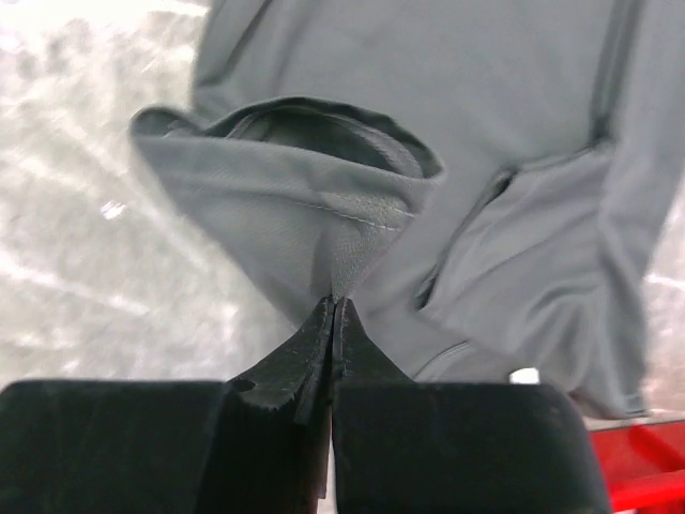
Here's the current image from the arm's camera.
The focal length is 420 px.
| the spot at pixel x=564, y=140 vs the spot at pixel x=64, y=87 nearer camera | spot at pixel x=64, y=87 |
| viewer distance to the spot at pixel x=500, y=194 (cm) | 25 |
| depth at the spot at pixel x=587, y=330 (cm) | 30 |
| measured depth of the spot at pixel x=147, y=124 (cm) | 19 |
| the spot at pixel x=416, y=157 depth (cm) | 16 |
| est. distance the spot at pixel x=587, y=330 to the spot at pixel x=416, y=157 (cm) | 22 |
| d(the spot at pixel x=564, y=140, the spot at pixel x=64, y=87) (cm) | 27 |
| range to the spot at pixel x=70, y=99 (cm) | 18 |
